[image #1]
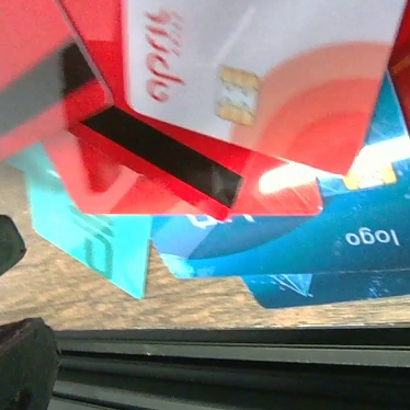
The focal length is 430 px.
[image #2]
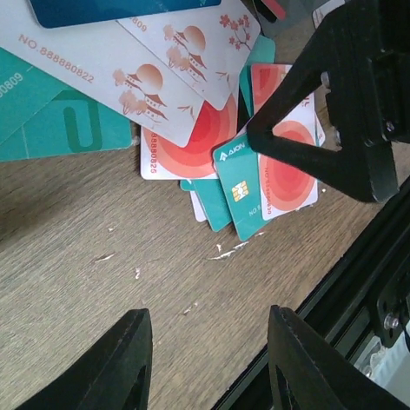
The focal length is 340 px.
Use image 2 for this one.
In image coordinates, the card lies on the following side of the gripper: left.
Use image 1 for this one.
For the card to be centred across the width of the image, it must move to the left.
